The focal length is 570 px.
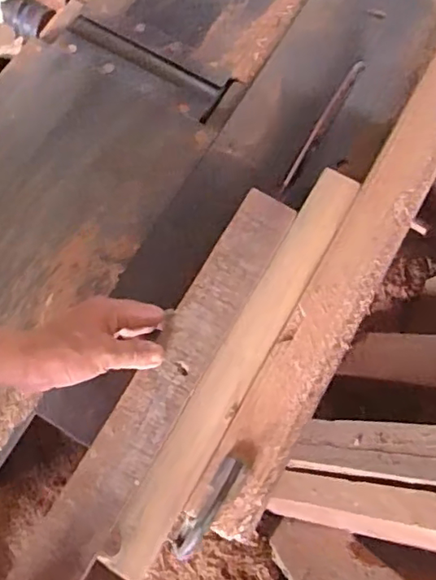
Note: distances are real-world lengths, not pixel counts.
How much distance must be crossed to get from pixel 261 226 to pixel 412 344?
0.52m

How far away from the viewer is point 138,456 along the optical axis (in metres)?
0.50

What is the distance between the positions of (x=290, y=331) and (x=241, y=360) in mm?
56

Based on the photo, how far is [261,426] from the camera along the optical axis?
52.9 cm

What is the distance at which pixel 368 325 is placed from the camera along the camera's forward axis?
1.15m

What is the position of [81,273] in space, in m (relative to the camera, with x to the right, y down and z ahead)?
(-0.148, -0.018, 0.606)

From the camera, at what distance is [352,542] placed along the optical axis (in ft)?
2.62

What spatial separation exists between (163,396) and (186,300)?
96mm

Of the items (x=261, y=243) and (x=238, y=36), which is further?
(x=238, y=36)

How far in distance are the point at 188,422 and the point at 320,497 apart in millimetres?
342

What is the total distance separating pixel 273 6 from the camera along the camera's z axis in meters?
0.74

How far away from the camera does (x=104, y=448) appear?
500 mm

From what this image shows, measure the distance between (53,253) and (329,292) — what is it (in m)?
0.30

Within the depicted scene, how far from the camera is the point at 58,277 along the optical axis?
0.60 meters

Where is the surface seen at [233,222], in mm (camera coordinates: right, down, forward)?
(15, -69, 587)

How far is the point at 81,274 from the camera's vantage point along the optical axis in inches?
23.86

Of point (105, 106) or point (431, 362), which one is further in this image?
point (431, 362)

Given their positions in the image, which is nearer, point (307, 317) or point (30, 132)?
point (307, 317)

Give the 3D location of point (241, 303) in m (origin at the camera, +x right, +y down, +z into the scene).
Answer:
(0.023, 0.013, 0.560)

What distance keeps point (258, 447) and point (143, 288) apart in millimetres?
204

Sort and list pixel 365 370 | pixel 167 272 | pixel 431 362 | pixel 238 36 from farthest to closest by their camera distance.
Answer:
pixel 365 370 > pixel 431 362 > pixel 238 36 > pixel 167 272

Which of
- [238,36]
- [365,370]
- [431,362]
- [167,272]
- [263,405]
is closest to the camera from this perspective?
[263,405]

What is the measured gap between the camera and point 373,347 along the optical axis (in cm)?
105.1
